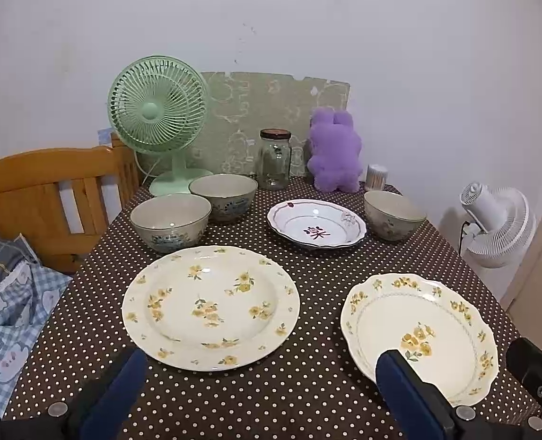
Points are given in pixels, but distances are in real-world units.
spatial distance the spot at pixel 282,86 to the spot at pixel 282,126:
11 centimetres
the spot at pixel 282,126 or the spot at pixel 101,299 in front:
The spot at pixel 101,299
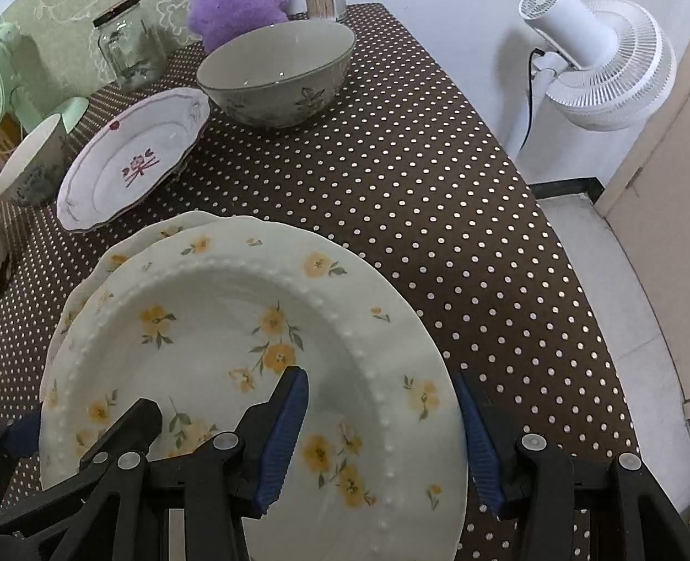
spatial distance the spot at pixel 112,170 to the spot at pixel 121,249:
15 centimetres
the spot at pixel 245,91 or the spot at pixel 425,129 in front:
The spot at pixel 245,91
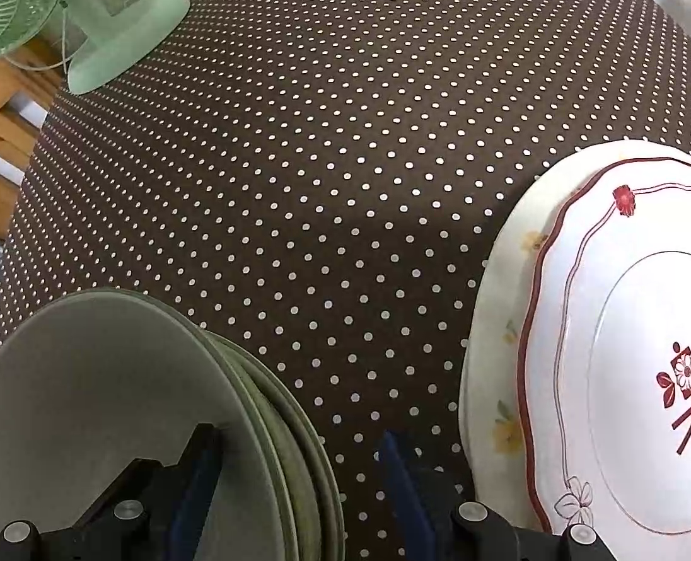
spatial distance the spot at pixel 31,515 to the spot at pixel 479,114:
28 centimetres
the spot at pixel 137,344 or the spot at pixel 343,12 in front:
The spot at pixel 137,344
